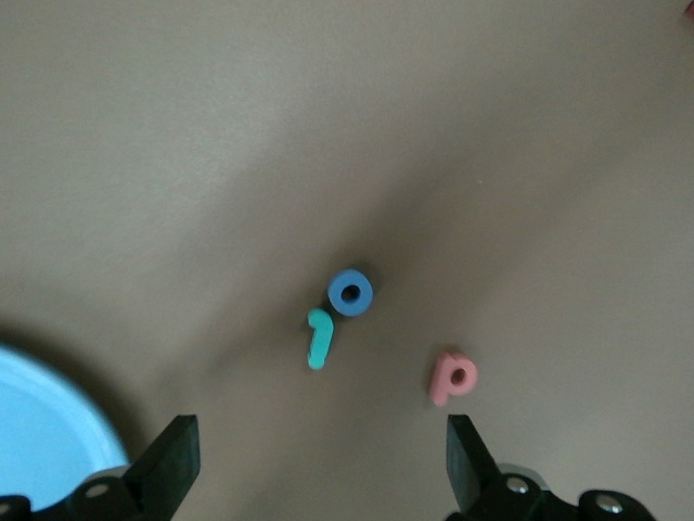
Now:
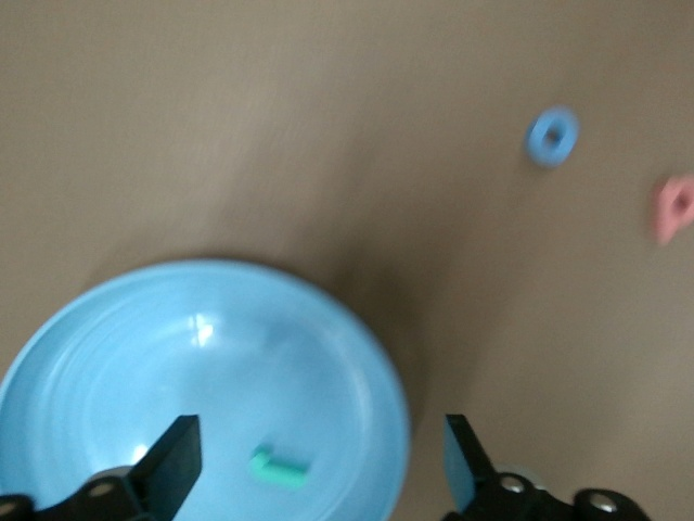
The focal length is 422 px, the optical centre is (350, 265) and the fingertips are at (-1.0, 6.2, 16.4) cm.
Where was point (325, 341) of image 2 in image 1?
[73, 426]
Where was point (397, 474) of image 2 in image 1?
out of view
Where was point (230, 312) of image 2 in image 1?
out of view
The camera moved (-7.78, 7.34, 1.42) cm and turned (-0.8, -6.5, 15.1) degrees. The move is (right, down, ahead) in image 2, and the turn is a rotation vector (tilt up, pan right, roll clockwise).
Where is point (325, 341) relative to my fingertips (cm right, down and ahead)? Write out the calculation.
In image 1: (73, 426)
Lens distortion: small
With the camera's turn undone = (73, 426) rotated by (0.8, 6.5, -15.1) degrees = (184, 466)
Shift in x = 184 − 325 = -141 px
Pixels from centre = 184 − 350 = -166 px
Depth = (focal length × move right − pixels from centre × move ahead) ÷ shift = (422 × (-7.78) − (-166) × 1.42) ÷ (-141) = (-3283.16 − (-235.72)) ÷ (-141) = -3047.44 ÷ (-141) = 21.6 cm
Right of the camera = (x − centre x) × depth ÷ focal length = (325 − 350) × 21.6 ÷ 422 = -1.3 cm
Down from the camera = (y − centre y) × depth ÷ focal length = (341 − 265) × 21.6 ÷ 422 = 3.9 cm
Offset = (right, down, depth) − fingertips = (-1.3, 3.9, 21.6) − (-1.0, 6.2, 16.4) = (-0.3, -2.3, 5.2) cm
Between the fingers? no
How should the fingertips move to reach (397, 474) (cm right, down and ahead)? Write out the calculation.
In image 1: out of view, so can't triangulate
Depth ≈ 22.2 cm
Right of the camera = (x − centre x) × depth ÷ focal length = (397 − 350) × 22.2 ÷ 422 = 2.5 cm
Down from the camera = (y − centre y) × depth ÷ focal length = (474 − 265) × 22.2 ÷ 422 = 11.0 cm
Offset = (right, down, depth) − fingertips = (2.5, 11.0, 22.2) − (-1.0, 6.2, 16.4) = (3.5, 4.8, 5.8) cm
Between the fingers? no
